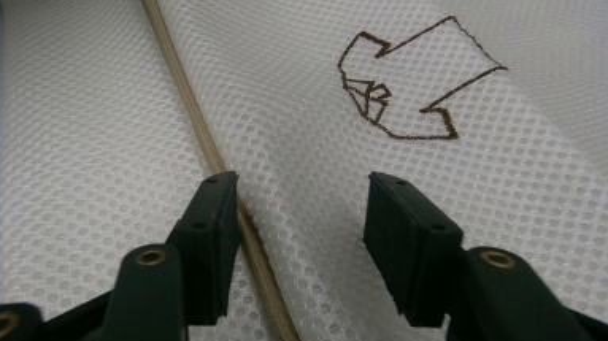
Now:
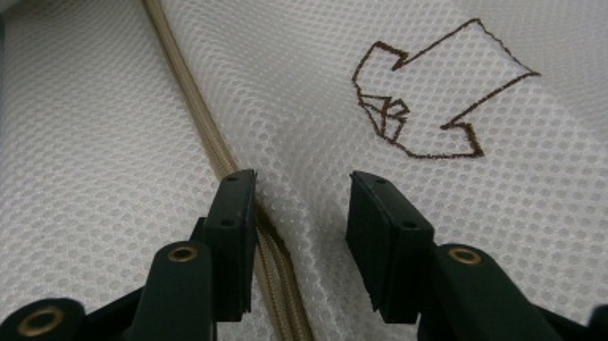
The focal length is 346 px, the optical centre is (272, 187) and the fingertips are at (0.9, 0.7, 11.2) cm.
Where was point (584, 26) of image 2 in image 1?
[551, 26]
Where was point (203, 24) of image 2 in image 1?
[195, 15]
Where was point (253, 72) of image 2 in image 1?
[239, 62]
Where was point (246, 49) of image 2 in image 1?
[235, 40]
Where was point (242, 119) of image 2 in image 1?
[230, 112]
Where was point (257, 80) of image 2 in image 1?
[243, 69]
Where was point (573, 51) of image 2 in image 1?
[539, 50]
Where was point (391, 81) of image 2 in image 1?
[374, 67]
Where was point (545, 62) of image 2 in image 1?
[513, 58]
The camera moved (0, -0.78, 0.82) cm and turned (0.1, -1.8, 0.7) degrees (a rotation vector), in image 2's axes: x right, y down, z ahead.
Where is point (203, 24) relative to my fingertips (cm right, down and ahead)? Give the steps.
In image 1: (195, 15)
Lens distortion: small
Corrected for the turn = (195, 15) rotated by (-0.1, 1.8, -0.7) degrees = (204, 18)
Shift in y = 18 - 24 = -6 px, too small to triangulate
Depth ≈ 14.4 cm
Right of the camera = (x - centre x) * depth / focal length = (203 - 272) * 14.4 / 346 = -2.9 cm
Down from the camera = (y - centre y) * depth / focal length = (24 - 187) * 14.4 / 346 = -6.8 cm
From the fingertips = (right, down, depth) - fingertips = (-2.9, -6.8, 14.4) - (0.9, 0.7, 11.2) = (-3.8, -7.5, 3.2) cm
Between the fingers? no
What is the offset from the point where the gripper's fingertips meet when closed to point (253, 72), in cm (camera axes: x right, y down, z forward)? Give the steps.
In image 1: (239, 62)
Lens distortion: small
Corrected for the turn = (239, 62) rotated by (-0.1, 1.8, -0.7) degrees = (248, 63)
Shift in y = 63 - 72 = -9 px, too small to triangulate
Depth ≈ 13.1 cm
Right of the camera = (x - centre x) * depth / focal length = (253 - 272) * 13.1 / 346 = -0.7 cm
Down from the camera = (y - centre y) * depth / focal length = (72 - 187) * 13.1 / 346 = -4.4 cm
From the fingertips = (right, down, depth) - fingertips = (-0.7, -4.4, 13.1) - (0.9, 0.7, 11.2) = (-1.6, -5.1, 1.9) cm
Between the fingers? no
